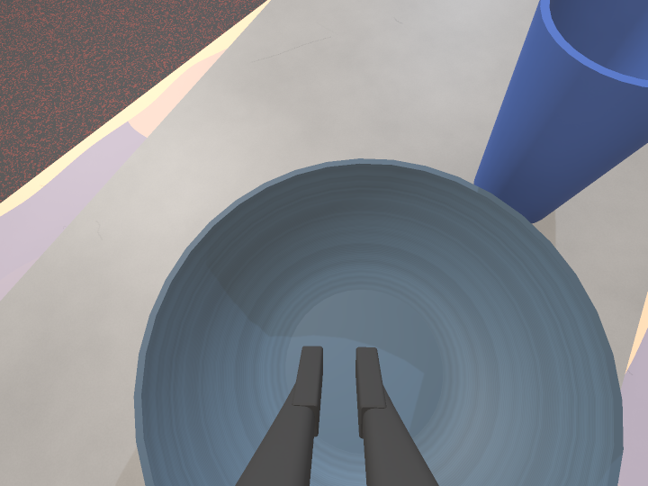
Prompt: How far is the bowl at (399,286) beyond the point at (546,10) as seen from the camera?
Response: around 7.5 cm

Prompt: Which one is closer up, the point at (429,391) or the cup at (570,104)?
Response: the cup at (570,104)

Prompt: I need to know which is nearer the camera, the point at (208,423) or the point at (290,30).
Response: the point at (208,423)

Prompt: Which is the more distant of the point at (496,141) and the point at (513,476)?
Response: the point at (496,141)

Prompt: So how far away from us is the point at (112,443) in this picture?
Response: around 18.6 cm

